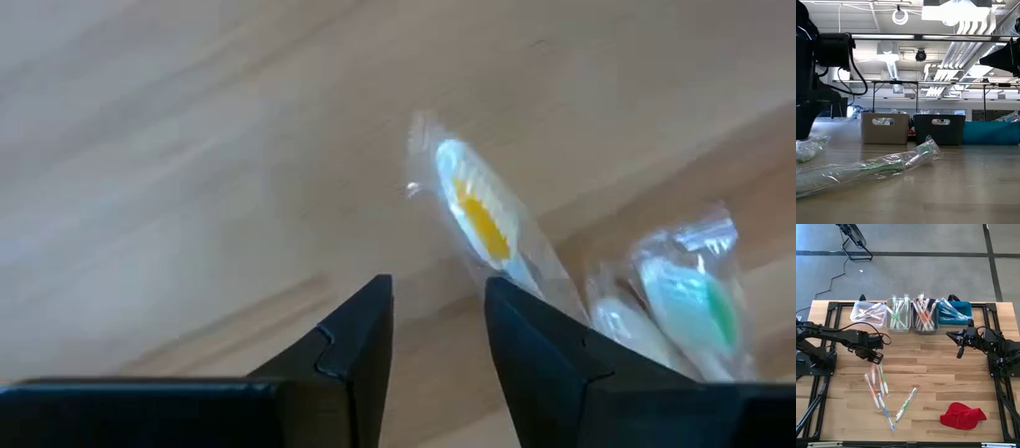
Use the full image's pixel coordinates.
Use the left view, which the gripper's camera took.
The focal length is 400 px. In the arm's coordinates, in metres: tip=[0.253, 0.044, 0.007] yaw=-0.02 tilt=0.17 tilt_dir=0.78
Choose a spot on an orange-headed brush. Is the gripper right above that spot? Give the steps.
Orange-headed brush: pixel (479, 218)
Where the gripper would land: (434, 293)
Offset right in the picture ≈ 0.011 m
Offset up in the picture ≈ 0.022 m
Picture right, in the arm's axes = (cos(yaw), sin(yaw)) = (cos(-0.02), sin(-0.02)) = (1.000, -0.020)
Picture up, in the arm's axes = (-sin(yaw), cos(yaw)) = (0.020, 1.000)
Move = offset right × picture right + offset up × picture up = 0.011 × (1.000, -0.020) + 0.022 × (0.020, 1.000) = (0.011, 0.022) m
Goal = tip + move = (0.253, 0.044) + (0.011, 0.022) = (0.264, 0.066) m
Distance to move = √(0.011² + 0.022²) = 0.025 m
Lined up (within 0.02 m)? 0.025 ≥ 0.02, so no
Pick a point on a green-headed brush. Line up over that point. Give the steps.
Green-headed brush: pixel (691, 293)
Where the gripper would land: (434, 293)
Offset right in the picture ≈ 0.072 m
Offset up in the picture ≈ -0.001 m
Picture right, in the arm's axes = (cos(yaw), sin(yaw)) = (cos(-0.02), sin(-0.02)) = (1.000, -0.020)
Picture up, in the arm's axes = (-sin(yaw), cos(yaw)) = (0.020, 1.000)
Move = offset right × picture right + offset up × picture up = 0.072 × (1.000, -0.020) + (-0.001) × (0.020, 1.000) = (0.072, -0.002) m
Goal = tip + move = (0.253, 0.044) + (0.072, -0.002) = (0.325, 0.042) m
Distance to move = √(0.072² + (-0.002)²) = 0.072 m
Lined up before moving (within 0.02 m)? 0.072 ≥ 0.02, so no
